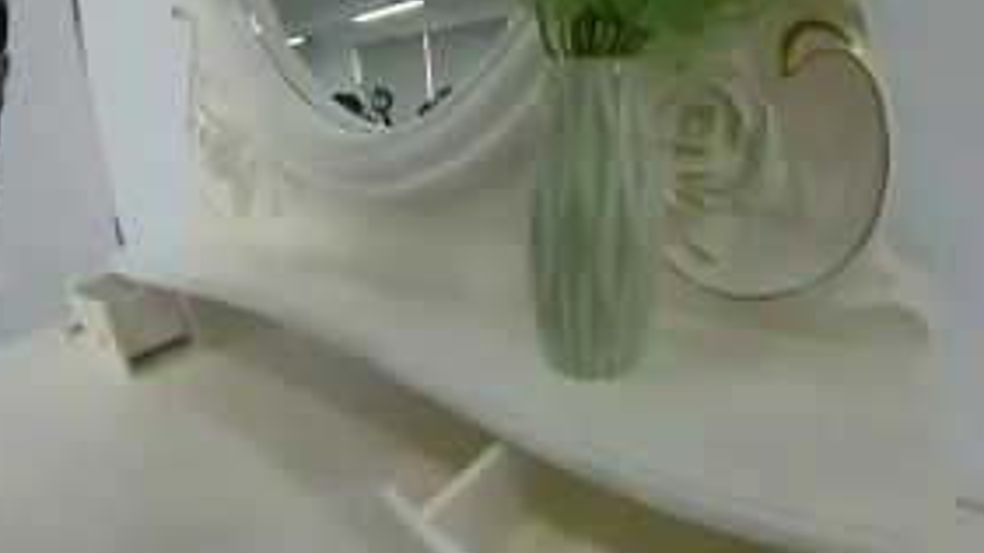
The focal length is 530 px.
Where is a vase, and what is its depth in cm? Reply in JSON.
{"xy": [593, 222], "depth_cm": 19.1}
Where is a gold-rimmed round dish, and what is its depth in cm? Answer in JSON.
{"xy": [796, 169], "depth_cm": 21.2}
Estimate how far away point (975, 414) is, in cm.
20.0
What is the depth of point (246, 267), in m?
0.444
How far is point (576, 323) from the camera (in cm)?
21.8
